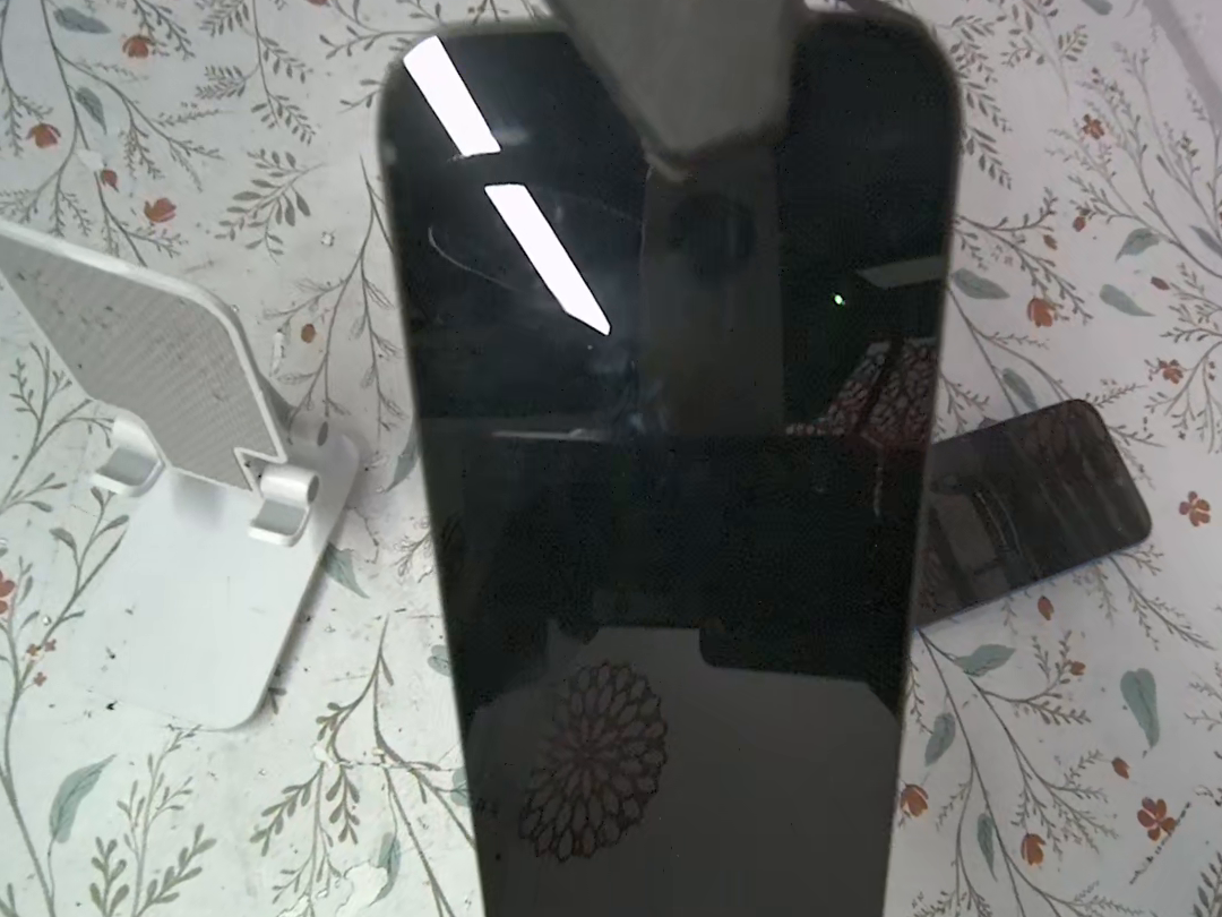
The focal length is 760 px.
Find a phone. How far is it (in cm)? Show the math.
Position in the image: (1034, 503)
Endpoints: (982, 428), (1038, 581)
Size in pixels = sqrt((1038 - 982)**2 + (581 - 428)**2) = 163 px
Real size ~ 7.0 cm
Distance from the camera = focal length * real size / size in pixels = 760 * 7.0 / 163 = 32.6 cm
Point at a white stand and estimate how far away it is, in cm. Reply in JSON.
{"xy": [189, 564], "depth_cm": 27.4}
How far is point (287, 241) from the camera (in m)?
0.325
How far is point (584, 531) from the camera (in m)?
0.108
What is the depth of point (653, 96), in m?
0.081
